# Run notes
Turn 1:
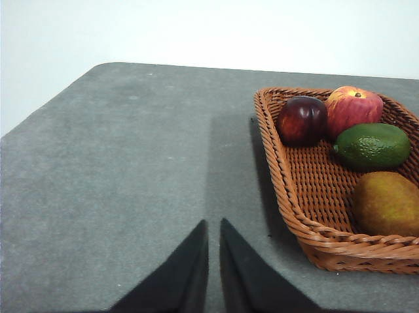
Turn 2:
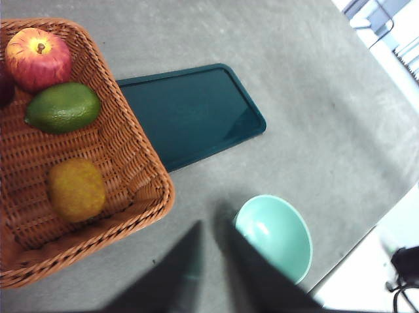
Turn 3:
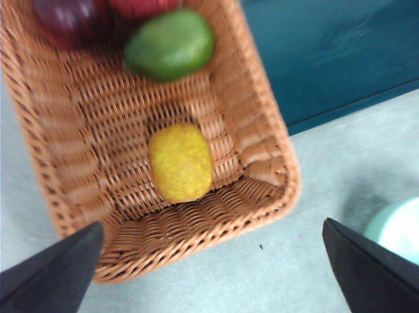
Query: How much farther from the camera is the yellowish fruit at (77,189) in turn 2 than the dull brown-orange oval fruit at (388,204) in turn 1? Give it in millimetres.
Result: 70 millimeters.
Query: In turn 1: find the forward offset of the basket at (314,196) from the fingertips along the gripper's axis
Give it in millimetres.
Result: 174 millimeters.
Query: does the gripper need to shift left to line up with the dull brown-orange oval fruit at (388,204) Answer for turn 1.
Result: No.
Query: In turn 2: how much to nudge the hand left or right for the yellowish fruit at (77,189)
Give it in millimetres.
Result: Left: 144 millimeters.
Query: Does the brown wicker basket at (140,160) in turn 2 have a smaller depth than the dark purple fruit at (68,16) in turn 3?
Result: No.
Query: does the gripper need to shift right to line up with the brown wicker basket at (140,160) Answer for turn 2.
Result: No.
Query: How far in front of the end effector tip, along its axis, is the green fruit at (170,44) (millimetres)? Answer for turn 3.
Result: 164 millimeters.
